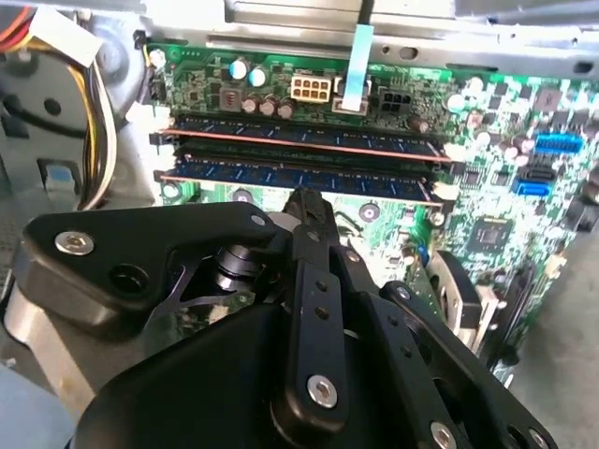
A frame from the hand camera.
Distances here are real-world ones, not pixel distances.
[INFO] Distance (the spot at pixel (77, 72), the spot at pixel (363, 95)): 0.15 metres.
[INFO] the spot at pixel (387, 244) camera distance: 0.23 metres.
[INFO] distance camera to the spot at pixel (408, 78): 0.18 metres.
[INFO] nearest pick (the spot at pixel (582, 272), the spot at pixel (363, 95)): The spot at pixel (363, 95).
